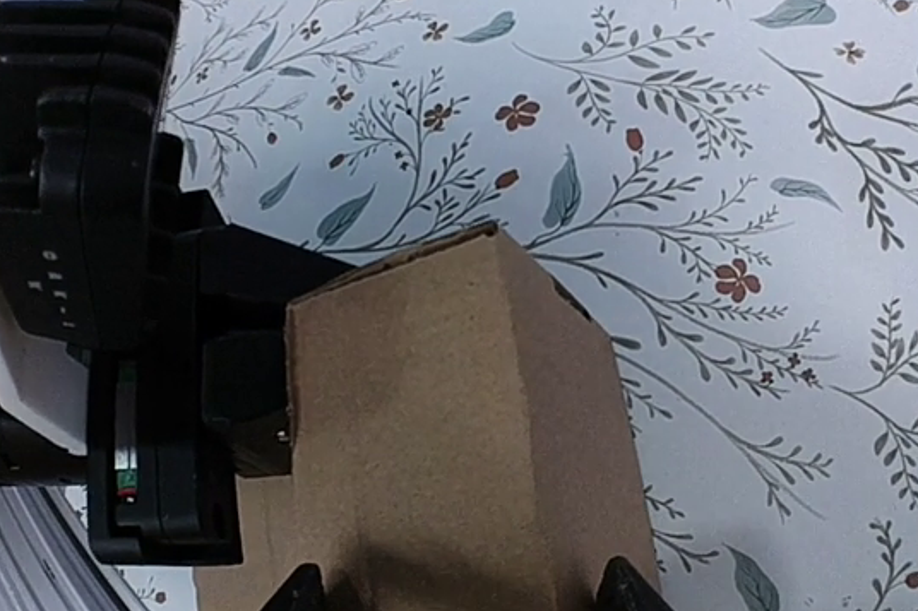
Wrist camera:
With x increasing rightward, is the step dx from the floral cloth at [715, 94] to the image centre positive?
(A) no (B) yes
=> A
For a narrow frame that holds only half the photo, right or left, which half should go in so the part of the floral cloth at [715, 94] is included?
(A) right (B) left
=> A
